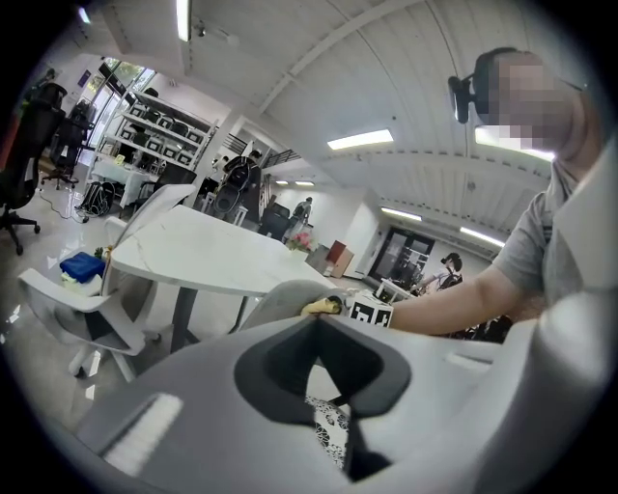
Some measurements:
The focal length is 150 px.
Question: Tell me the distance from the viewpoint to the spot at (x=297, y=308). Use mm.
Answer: About 348 millimeters

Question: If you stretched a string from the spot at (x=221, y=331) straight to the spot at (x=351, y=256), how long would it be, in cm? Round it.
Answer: About 379 centimeters

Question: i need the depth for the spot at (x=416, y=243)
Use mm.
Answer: About 4243 millimeters

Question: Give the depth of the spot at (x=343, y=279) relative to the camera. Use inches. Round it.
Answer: About 169 inches

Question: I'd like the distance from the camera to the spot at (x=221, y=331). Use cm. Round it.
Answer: About 88 centimeters

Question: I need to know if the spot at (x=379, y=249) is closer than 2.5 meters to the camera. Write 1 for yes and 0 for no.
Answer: 0

